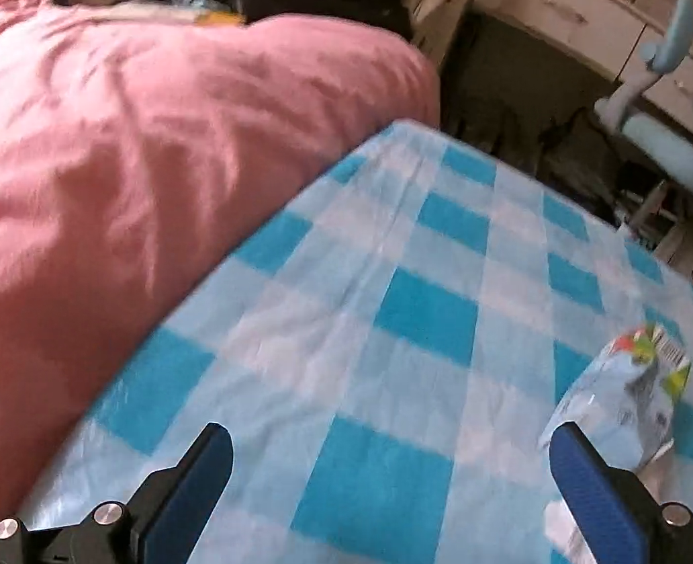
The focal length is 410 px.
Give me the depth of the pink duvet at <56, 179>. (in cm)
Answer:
Roughly 15.8 cm.
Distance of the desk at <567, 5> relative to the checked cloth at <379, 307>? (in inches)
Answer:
Roughly 39.3 in in a straight line.
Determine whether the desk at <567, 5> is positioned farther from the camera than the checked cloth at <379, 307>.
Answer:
yes
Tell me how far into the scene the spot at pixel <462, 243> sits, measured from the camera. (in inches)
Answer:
I'd say 11.5 in.
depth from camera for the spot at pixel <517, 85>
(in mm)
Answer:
Roughly 1301 mm from the viewpoint.
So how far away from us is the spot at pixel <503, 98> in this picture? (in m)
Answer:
Somewhere near 1.346 m.
